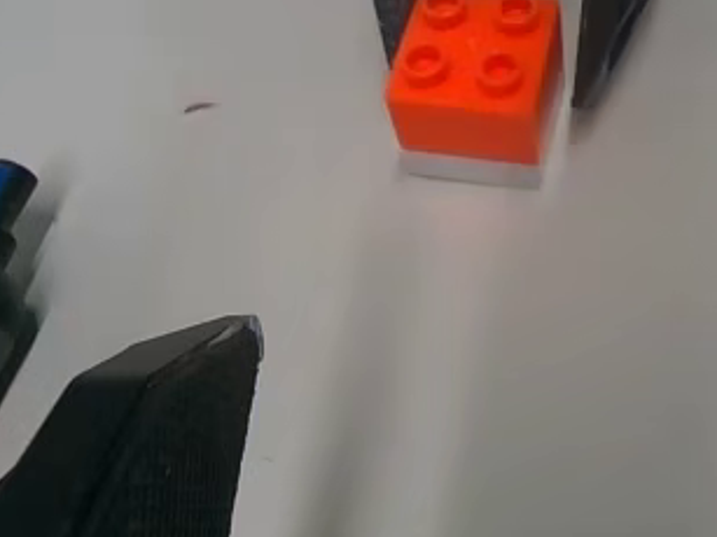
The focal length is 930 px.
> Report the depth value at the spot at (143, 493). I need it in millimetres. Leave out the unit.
74
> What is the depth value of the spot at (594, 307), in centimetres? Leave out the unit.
17.7
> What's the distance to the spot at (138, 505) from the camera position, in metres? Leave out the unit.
0.073
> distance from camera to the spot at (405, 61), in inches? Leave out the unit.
7.3
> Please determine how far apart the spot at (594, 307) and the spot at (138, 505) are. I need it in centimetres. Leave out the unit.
12.2
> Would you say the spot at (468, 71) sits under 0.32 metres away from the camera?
yes
